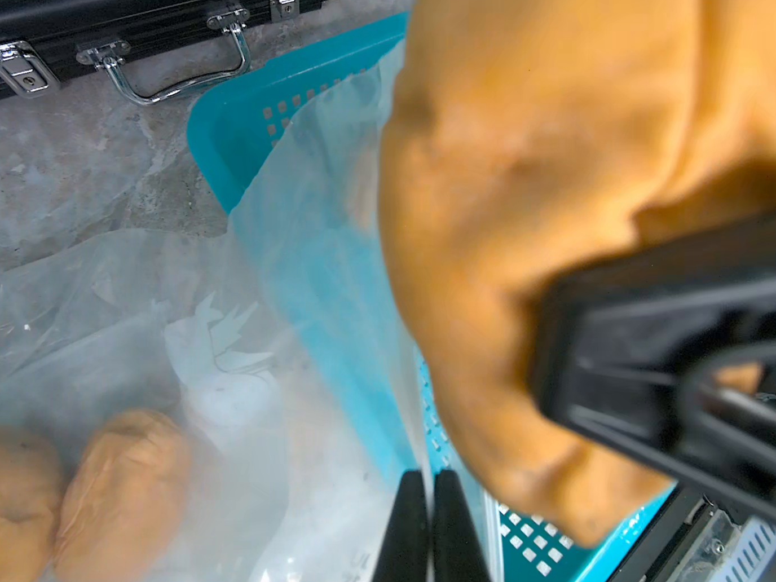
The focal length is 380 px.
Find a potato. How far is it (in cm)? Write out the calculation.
Pixel: (125, 499)
Opposite edges: (69, 486), (180, 523)
Apparent size = √((180 - 69)² + (523 - 486)²) = 117 px
Physical size ≈ 7.2 cm
Depth = focal length × physical size / apparent size = 380 × 7.2 / 117 = 23.4 cm
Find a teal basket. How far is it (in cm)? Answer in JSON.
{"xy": [242, 114], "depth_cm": 24.1}
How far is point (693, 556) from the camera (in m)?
0.359
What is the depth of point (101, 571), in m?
0.226
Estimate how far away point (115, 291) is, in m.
0.277
